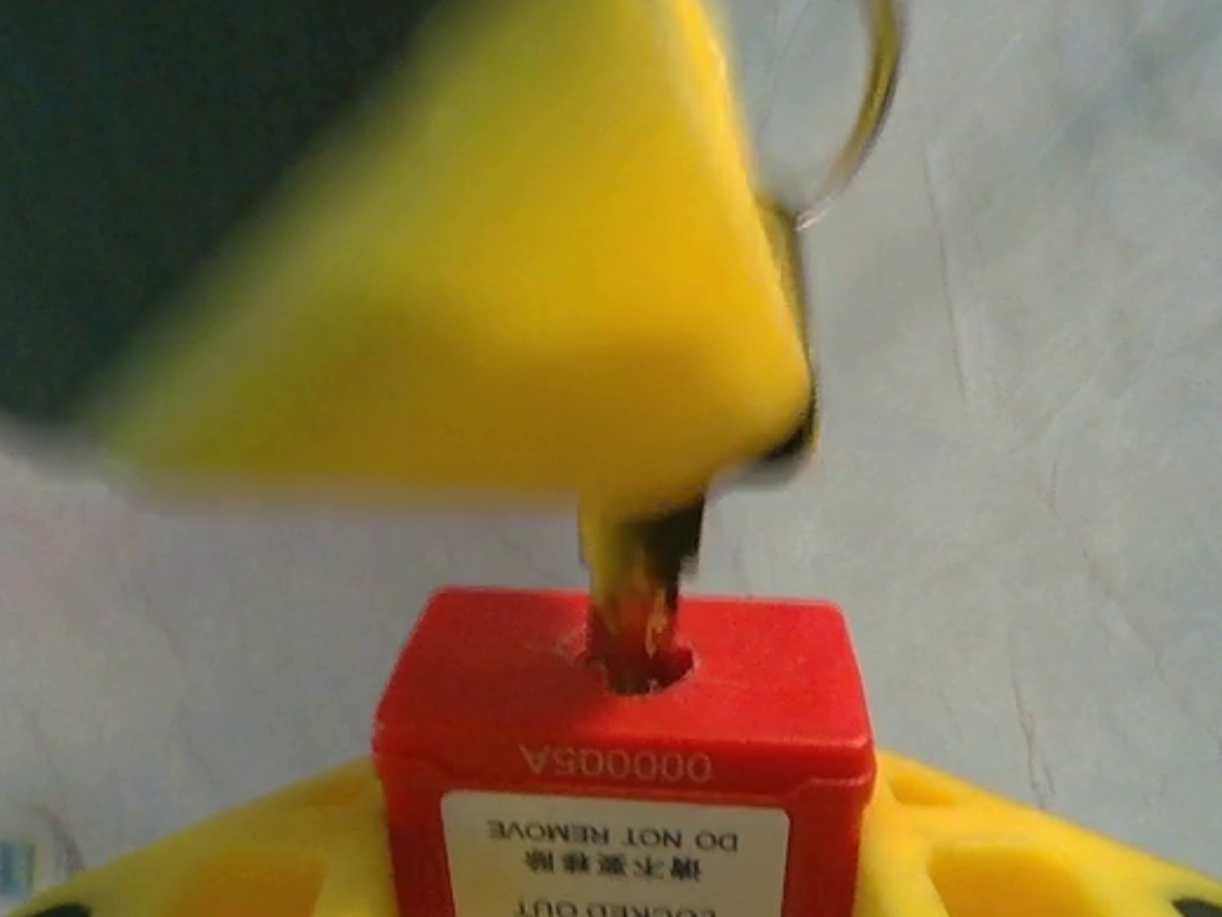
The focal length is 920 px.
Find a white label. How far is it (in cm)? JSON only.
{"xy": [636, 908], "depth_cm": 7.2}
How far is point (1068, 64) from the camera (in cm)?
19.9
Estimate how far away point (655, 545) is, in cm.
6.8
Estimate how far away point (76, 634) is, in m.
0.435
